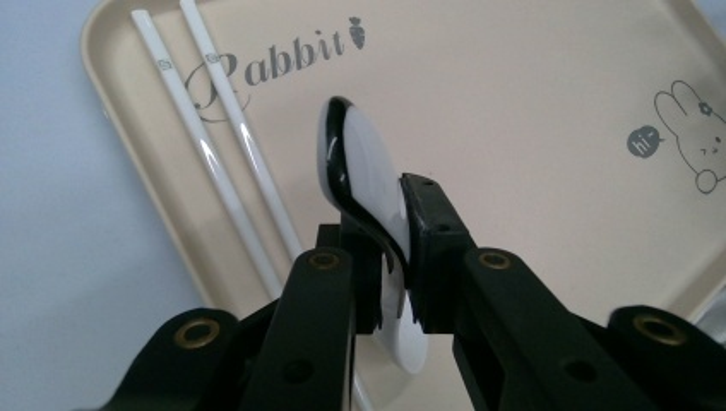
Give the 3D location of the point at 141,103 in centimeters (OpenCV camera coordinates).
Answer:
(-9.5, -4.4, 15.9)

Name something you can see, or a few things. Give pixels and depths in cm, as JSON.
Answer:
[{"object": "white spoon", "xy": [368, 184], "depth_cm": 7.8}]

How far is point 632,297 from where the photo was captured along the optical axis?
0.203 m

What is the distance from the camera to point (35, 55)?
15.6 cm

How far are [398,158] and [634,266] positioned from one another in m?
0.150

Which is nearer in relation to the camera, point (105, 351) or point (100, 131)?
point (105, 351)

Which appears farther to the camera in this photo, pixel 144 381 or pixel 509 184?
pixel 509 184

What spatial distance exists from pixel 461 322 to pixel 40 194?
0.529 ft

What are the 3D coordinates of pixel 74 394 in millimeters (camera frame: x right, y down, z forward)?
(-100, 66, 128)

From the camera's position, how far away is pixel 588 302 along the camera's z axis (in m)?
0.195

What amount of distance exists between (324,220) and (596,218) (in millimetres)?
157

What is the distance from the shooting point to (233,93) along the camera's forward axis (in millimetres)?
170

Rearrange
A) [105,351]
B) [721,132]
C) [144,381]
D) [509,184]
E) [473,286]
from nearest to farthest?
[144,381] < [473,286] < [105,351] < [509,184] < [721,132]

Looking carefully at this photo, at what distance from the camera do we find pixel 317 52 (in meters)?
0.189

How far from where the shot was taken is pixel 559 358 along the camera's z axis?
1.97 inches

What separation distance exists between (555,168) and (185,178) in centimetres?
19.3

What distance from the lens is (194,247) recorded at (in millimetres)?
147

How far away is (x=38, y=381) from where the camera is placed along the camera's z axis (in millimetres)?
126
